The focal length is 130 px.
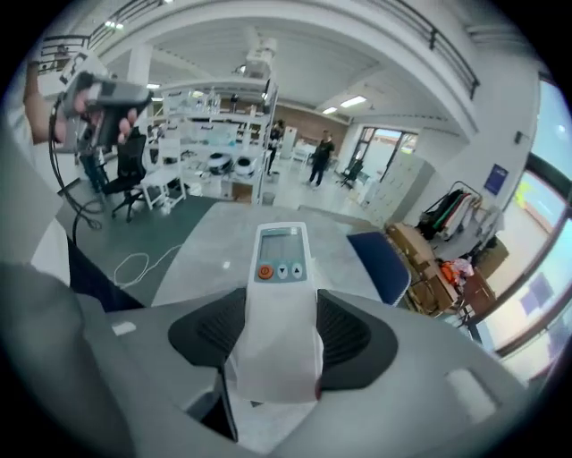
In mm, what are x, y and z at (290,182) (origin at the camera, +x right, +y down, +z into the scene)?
(137, -1168, 3599)

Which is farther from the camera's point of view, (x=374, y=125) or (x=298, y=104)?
(x=298, y=104)

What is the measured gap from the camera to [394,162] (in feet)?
7.865

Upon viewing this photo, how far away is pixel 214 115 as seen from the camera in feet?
3.809

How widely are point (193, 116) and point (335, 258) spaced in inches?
79.69

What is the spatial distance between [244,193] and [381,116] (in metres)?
4.963

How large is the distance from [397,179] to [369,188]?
2.916 feet

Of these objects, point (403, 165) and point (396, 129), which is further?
point (396, 129)

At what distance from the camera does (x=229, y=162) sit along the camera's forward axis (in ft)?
5.821

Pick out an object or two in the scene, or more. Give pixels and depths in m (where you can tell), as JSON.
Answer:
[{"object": "grey table", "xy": [214, 250], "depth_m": 0.391}, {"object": "white remote control", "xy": [281, 284]}]

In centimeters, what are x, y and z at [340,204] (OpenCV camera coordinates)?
(139.4, -53.6, 325.7)

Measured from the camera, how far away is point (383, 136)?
3.391 meters

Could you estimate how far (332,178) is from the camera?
5056 mm

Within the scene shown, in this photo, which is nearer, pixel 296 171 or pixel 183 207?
pixel 183 207

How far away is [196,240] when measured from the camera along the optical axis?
401 mm

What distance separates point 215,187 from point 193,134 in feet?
3.080

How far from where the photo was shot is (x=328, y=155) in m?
3.108

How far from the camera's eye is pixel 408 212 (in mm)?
2346
